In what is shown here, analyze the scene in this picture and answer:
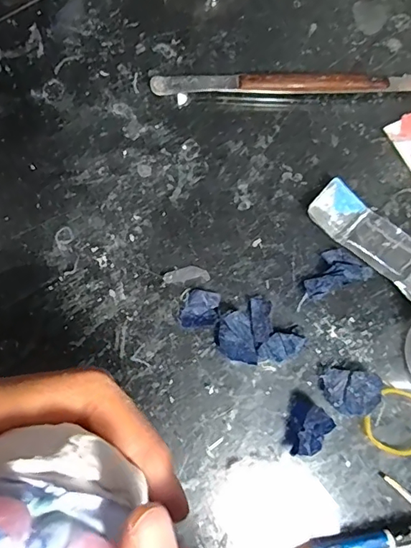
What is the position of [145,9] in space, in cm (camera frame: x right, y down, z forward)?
(-3.7, -15.9, 27.8)

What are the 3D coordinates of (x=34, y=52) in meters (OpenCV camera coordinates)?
(-0.099, -0.129, 0.265)

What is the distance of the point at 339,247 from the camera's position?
0.836 ft

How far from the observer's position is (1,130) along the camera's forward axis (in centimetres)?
25.5

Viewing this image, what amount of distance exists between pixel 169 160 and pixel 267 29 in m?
0.10

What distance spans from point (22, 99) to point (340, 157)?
0.594 feet

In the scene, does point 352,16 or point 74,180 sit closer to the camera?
point 74,180

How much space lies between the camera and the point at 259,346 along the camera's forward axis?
24.1 cm

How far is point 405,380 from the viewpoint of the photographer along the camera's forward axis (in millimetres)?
247

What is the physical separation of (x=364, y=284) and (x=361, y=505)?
10.4cm

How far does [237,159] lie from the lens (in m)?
0.26

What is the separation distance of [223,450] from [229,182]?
13.6cm

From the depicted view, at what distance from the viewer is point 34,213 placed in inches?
9.74

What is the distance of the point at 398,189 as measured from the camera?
0.881 feet

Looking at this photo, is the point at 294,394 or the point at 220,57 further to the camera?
the point at 220,57

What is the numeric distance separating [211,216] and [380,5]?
172mm

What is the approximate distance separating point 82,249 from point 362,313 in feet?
0.48

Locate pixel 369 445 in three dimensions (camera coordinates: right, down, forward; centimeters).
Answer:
(7.7, 8.1, 24.3)

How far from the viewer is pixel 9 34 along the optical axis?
0.872 feet

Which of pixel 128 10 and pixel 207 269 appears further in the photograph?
pixel 128 10

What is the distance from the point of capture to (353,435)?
0.24m
